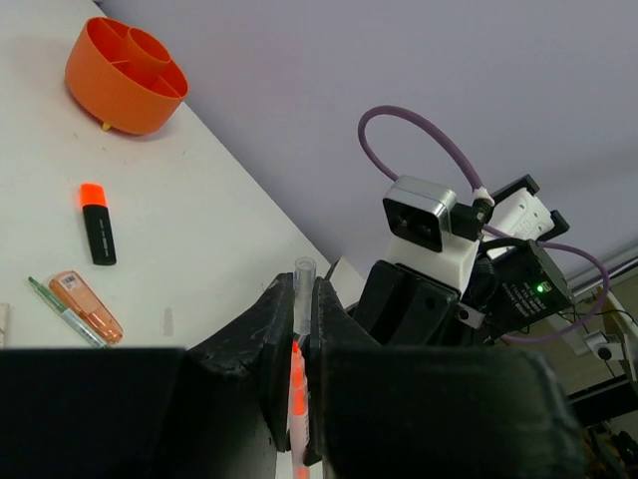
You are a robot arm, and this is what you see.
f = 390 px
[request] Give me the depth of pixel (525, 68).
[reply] 620 mm
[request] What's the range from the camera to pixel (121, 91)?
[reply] 503 mm
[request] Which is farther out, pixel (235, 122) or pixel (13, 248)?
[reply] pixel (235, 122)
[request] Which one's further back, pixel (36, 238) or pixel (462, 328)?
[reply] pixel (36, 238)
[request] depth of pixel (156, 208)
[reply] 533 mm
